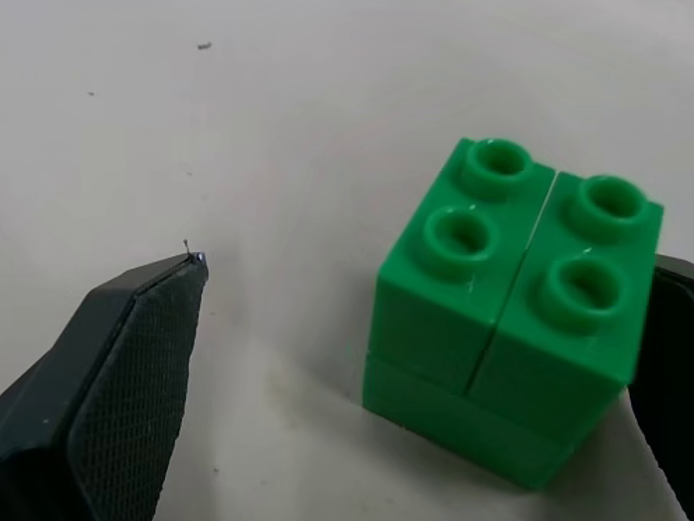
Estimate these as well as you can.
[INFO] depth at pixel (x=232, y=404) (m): 0.10
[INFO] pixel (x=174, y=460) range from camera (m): 0.09
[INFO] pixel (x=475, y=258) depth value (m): 0.07
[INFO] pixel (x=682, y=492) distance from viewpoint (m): 0.08
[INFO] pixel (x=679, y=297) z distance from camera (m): 0.08
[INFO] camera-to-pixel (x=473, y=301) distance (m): 0.07
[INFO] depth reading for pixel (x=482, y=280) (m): 0.07
